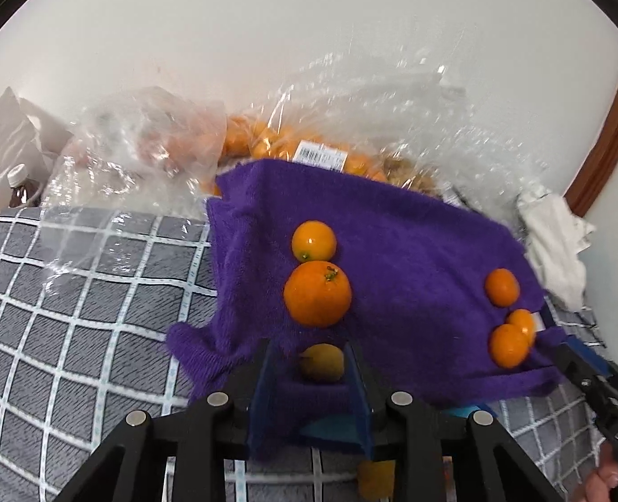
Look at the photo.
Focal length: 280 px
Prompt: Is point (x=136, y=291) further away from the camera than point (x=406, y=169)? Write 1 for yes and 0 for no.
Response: 0

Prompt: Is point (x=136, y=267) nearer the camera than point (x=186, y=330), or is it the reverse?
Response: point (x=186, y=330)

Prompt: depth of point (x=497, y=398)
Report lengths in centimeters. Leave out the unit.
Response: 15.6

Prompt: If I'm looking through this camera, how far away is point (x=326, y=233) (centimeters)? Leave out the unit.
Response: 20.0

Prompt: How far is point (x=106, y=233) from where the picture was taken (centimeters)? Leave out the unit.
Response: 18.0

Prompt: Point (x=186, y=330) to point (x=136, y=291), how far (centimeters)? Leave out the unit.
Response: 7.1

